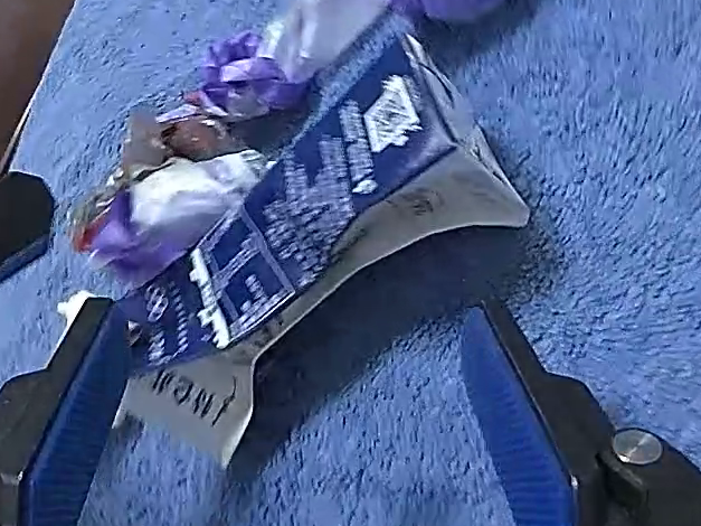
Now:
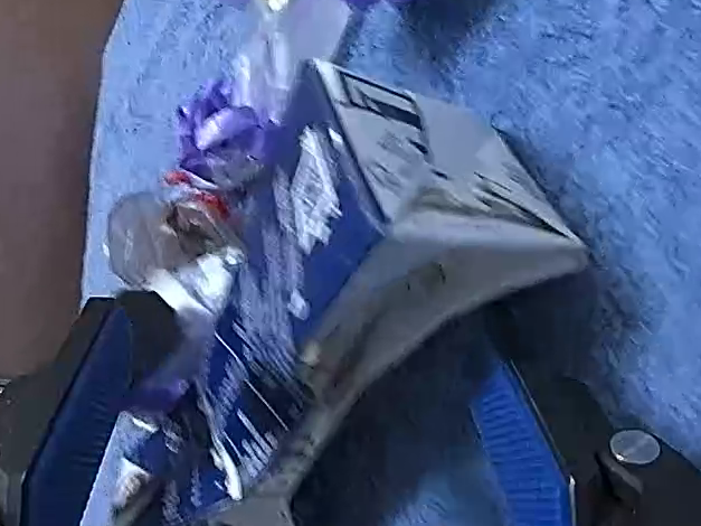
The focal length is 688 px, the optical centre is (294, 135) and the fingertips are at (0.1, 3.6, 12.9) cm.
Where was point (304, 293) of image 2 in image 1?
[356, 180]
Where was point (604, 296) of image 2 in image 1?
[534, 247]
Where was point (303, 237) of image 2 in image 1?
[376, 144]
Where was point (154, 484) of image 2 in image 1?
[138, 331]
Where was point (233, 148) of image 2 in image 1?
[248, 89]
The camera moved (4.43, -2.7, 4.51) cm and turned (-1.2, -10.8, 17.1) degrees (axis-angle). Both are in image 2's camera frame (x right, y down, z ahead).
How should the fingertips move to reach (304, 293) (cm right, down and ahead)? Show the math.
Match in image 1: (356, 180)
Lens distortion: small
Corrected for the turn = (356, 180) rotated by (1.2, 10.8, -17.1) degrees = (497, 126)
Shift in x = 497 - 304 = 193 px
Pixels from centre = 497 - 294 = 203 px
Depth = (focal length · move right - pixels from centre · move ahead) / shift = (688 · 4.43 - 203 · 4.51) / 193 = (3047.84 - 915.53) / 193 = 2132.31 / 193 = 11.0 cm
Right of the camera = (x - centre x) · depth / focal length = (304 - 294) · 11.0 / 688 = 0.2 cm
Down from the camera = (y - centre y) · depth / focal length = (293 - 135) · 11.0 / 688 = 2.5 cm
Offset = (right, down, depth) - fingertips = (0.2, 2.5, 11.0) - (0.1, 3.6, 12.9) = (0.1, -1.1, -1.9) cm
If I closed now, would that point be between the fingertips? maybe
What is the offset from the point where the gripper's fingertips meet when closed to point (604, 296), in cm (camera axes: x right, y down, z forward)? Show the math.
Match in image 1: (534, 247)
Lens distortion: too large to triangulate
Depth by eye ≈ 11.0 cm
Right of the camera ≈ 5.5 cm
Down from the camera ≈ 2.8 cm
Offset = (right, down, depth) - fingertips = (5.5, 2.8, 11.0) - (0.1, 3.6, 12.9) = (5.4, -0.8, -1.9) cm
If I closed now, would that point be between the fingertips? no
